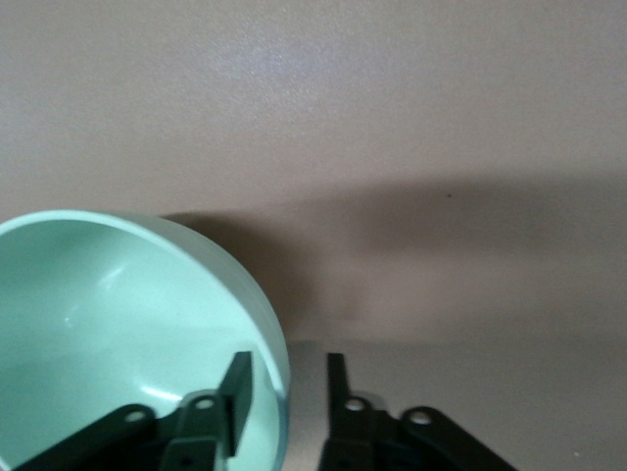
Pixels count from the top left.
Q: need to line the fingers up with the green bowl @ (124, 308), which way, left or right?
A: left
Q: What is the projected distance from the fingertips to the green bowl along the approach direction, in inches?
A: 1.0
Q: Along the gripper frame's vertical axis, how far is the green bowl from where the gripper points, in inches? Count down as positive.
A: -0.9
